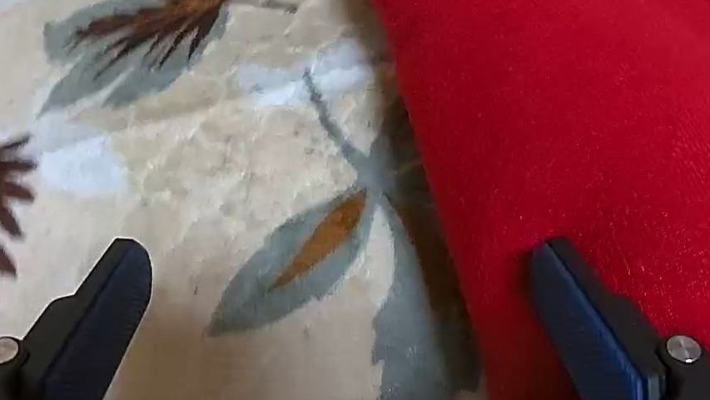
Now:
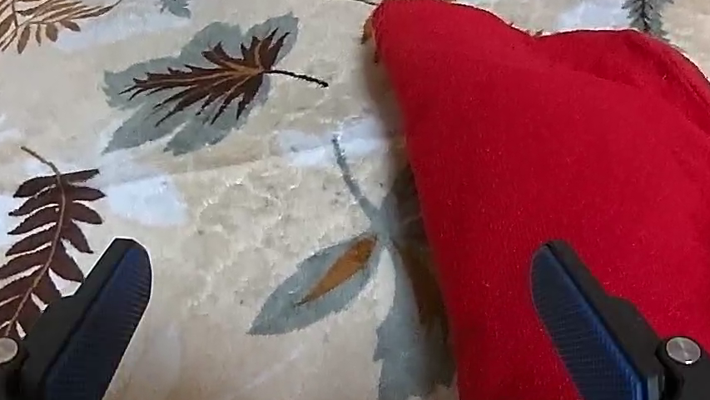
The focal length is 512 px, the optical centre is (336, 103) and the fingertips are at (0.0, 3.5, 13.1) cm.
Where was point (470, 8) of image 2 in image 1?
out of view
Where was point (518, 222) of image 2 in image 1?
[544, 160]
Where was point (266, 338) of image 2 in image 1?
[230, 337]
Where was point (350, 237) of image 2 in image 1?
[332, 196]
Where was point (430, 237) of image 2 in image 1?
[434, 189]
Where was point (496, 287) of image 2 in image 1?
[523, 245]
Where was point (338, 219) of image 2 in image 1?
[315, 173]
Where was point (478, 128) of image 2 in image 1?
[484, 45]
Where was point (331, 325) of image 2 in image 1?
[313, 316]
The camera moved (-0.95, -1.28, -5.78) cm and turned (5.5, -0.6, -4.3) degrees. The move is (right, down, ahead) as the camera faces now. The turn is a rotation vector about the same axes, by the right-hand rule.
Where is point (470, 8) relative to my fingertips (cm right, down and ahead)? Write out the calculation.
In image 1: out of view, so can't triangulate
Depth by eye ≈ 30.7 cm
Right of the camera ≈ 8.3 cm
Down from the camera ≈ -5.9 cm
From the fingertips = (right, down, depth) − fingertips = (8.3, -5.9, 30.7) − (0.0, 3.5, 13.1) = (8.3, -9.4, 17.6) cm
If I closed now, would that point be between the fingertips? no
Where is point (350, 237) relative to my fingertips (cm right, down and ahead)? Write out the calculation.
In image 1: (332, 196)
Lens distortion: small
With the camera's turn undone = (332, 196) rotated by (-5.5, 0.6, 4.3) degrees = (328, 247)
Shift in x = 328 − 350 = -22 px
Pixels from centre = 328 − 336 = -8 px
Depth = (focal length × move right − pixels from centre × move ahead) ÷ shift = (512 × (-0.95) − (-8) × (-5.78)) ÷ (-22) = (-486.4 − 46.24) ÷ (-22) = -532.64 ÷ (-22) = 24.2 cm
Right of the camera ≈ 0.7 cm
Down from the camera ≈ 6.5 cm
From the fingertips = (right, down, depth) − fingertips = (0.7, 6.5, 24.2) − (0.0, 3.5, 13.1) = (0.7, 3.0, 11.1) cm
If I closed now, would that point be between the fingertips? no
